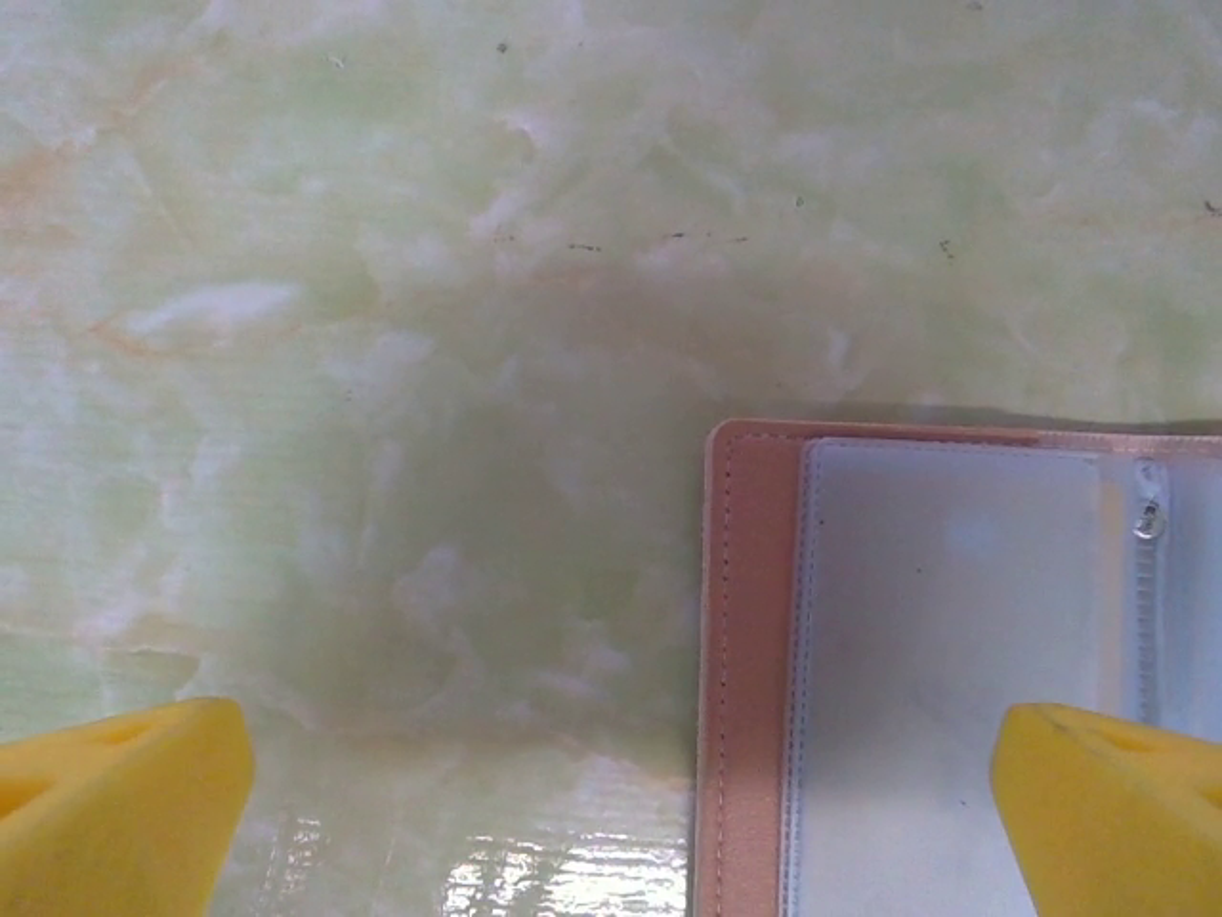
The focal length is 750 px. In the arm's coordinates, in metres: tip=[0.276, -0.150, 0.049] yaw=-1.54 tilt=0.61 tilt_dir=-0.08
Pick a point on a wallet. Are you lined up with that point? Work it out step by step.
Wallet: at (909, 581)
Going straight down, the gripper lands at: (603, 647)
Error right in the image ≈ 0.052 m
Error up in the image ≈ 0.012 m
Image right, in the arm's axes = (cos(yaw), sin(yaw)) = (cos(-1.54), sin(-1.54)) = (0.031, -1.000)
Image up, in the arm's axes = (-sin(yaw), cos(yaw)) = (1.000, 0.031)
Move = error right * image right + error up * image up = 0.052 * (0.031, -1.000) + 0.012 * (1.000, 0.031) = (0.014, -0.052) m
New position = tip + move = (0.276, -0.150) + (0.014, -0.052) = (0.290, -0.202) m
Distance to move = sqrt(0.014^2 + (-0.052)^2) = 0.054 m
Lined up (within 0.02 m)? 0.054 >= 0.02, so no
